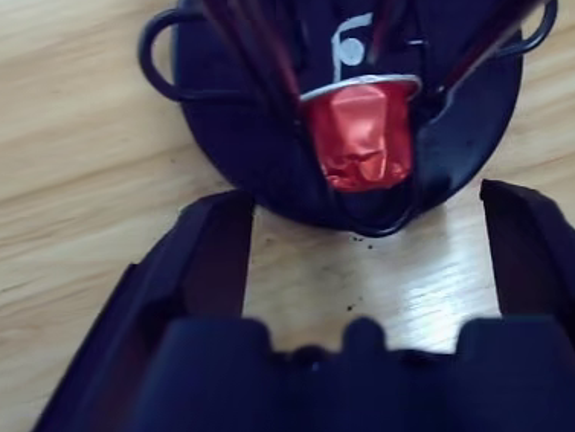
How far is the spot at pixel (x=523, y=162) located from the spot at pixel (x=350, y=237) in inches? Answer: roughly 2.5 inches
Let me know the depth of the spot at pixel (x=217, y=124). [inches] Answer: roughly 5.8 inches
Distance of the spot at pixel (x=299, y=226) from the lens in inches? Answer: roughly 6.0 inches
